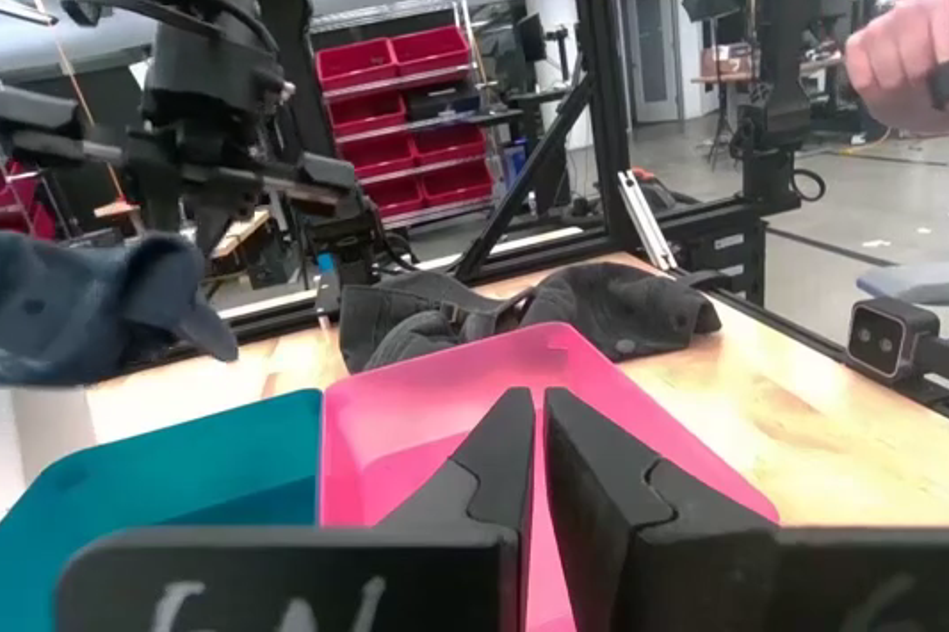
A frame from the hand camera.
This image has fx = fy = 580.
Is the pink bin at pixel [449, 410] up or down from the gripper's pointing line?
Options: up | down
down
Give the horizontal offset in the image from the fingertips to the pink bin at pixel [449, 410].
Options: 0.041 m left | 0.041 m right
0.041 m left
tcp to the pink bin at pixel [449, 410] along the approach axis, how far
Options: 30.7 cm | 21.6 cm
30.7 cm
